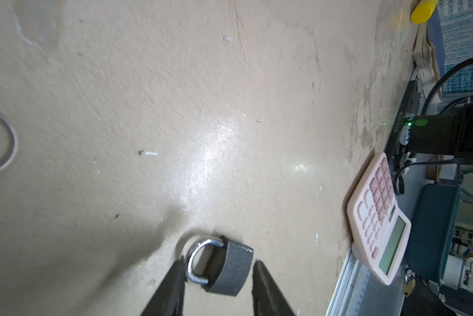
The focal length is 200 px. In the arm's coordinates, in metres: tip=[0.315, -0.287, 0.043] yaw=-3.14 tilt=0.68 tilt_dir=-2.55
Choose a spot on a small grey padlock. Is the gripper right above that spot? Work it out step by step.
Small grey padlock: at (227, 267)
Going straight down, the gripper lands at: (193, 248)
Offset right in the picture ~ 0.020 m
Offset up in the picture ~ -0.015 m
Picture right, in the arm's axes = (cos(yaw), sin(yaw)) = (cos(-3.14), sin(-3.14)) = (-1.000, -0.002)
Picture up, in the arm's axes = (-sin(yaw), cos(yaw)) = (0.002, -1.000)
Move = offset right * picture right + offset up * picture up = 0.020 * (-1.000, -0.002) + (-0.015) * (0.002, -1.000) = (-0.020, 0.015) m
Target = tip + move = (0.315, -0.287) + (-0.020, 0.015) = (0.295, -0.272) m
Length of the move = sqrt((-0.020)**2 + 0.015**2) = 0.025 m
Lined up (within 0.02 m)? 0.025 >= 0.02, so no
